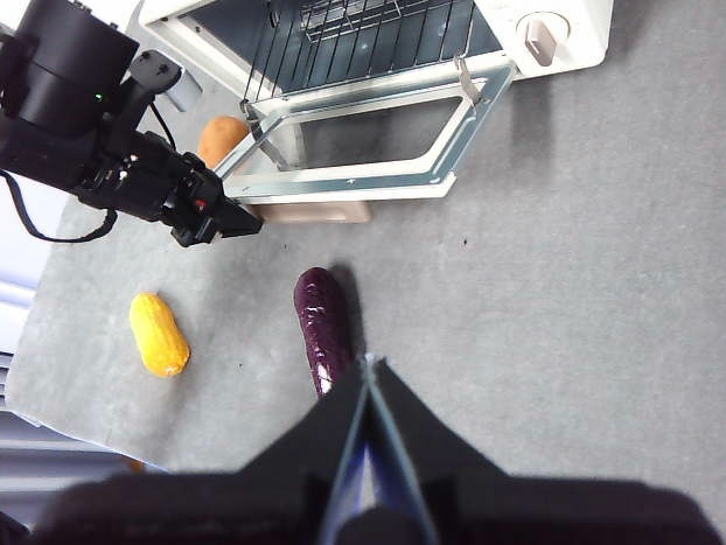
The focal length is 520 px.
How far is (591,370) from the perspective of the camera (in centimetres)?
36.6

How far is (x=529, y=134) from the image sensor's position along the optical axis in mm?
449

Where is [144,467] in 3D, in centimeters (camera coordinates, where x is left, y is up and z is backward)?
(24.9, -22.2, -60.9)

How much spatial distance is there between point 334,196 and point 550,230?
17.4 centimetres

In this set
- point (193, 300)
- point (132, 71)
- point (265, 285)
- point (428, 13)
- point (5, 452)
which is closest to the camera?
point (132, 71)

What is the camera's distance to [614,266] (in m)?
0.38

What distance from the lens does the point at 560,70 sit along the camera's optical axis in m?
0.41

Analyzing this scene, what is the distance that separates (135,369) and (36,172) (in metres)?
0.35

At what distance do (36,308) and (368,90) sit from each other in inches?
26.44

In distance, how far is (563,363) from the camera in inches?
14.90

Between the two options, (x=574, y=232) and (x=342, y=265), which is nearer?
(x=574, y=232)

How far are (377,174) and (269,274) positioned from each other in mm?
215

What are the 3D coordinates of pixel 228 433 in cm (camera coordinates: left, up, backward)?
(13.7, -16.4, -54.1)

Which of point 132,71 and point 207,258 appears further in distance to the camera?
point 207,258

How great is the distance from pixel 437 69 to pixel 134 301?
17.65 inches

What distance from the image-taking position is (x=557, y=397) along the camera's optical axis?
1.226 feet

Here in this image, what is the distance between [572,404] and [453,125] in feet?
0.74

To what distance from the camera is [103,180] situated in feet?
1.28

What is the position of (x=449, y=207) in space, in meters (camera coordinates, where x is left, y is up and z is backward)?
(-0.079, 0.059, -0.473)

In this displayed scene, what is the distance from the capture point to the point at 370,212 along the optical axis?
0.51 metres

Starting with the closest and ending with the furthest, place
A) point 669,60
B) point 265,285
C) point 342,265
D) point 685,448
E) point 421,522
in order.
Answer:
1. point 421,522
2. point 685,448
3. point 669,60
4. point 342,265
5. point 265,285

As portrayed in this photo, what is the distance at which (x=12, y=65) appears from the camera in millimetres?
329

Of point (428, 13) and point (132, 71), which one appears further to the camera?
point (428, 13)
